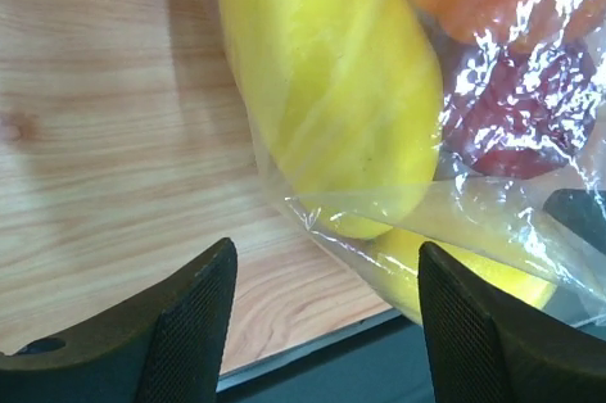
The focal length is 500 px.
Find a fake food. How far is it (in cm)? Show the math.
Location: (334, 66)
Endpoints: (231, 63), (412, 10)
Size in pixels = √((412 - 231)² + (63 - 10)²) = 189 px
Actual size ≈ 5.8 cm
Depth = focal length × actual size / size in pixels = 500 × 5.8 / 189 = 15.3 cm
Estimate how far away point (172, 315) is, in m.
0.090
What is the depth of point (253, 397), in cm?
21.8
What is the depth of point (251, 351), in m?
0.214
